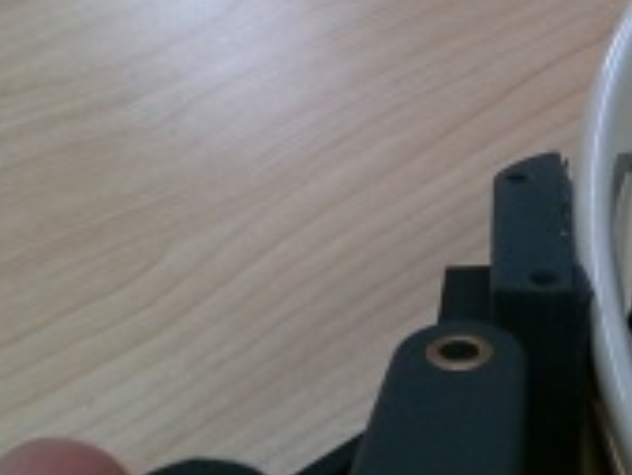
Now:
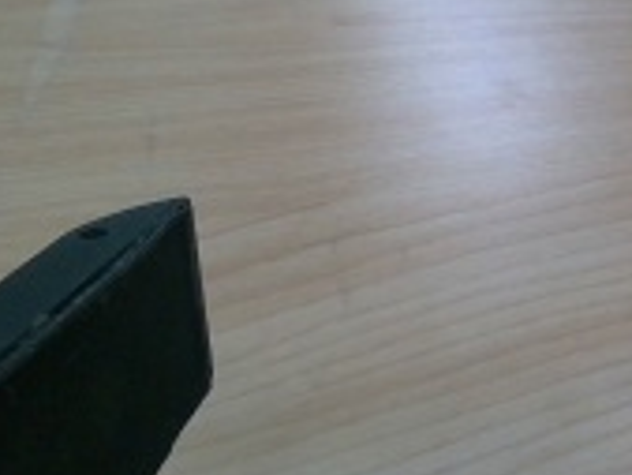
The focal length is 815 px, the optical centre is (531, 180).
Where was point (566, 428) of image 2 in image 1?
out of view
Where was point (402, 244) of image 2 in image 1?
out of view
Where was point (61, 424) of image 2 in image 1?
on the gripper
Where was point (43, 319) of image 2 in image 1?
on the gripper
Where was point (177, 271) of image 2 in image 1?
on the gripper
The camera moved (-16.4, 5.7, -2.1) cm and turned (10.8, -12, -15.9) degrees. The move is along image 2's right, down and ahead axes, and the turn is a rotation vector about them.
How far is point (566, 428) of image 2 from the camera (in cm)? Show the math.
In image 1: out of view, so can't triangulate
Depth ≈ 16.0 cm
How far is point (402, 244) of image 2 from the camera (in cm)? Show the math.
In image 1: out of view, so can't triangulate
Depth ≈ 19.6 cm
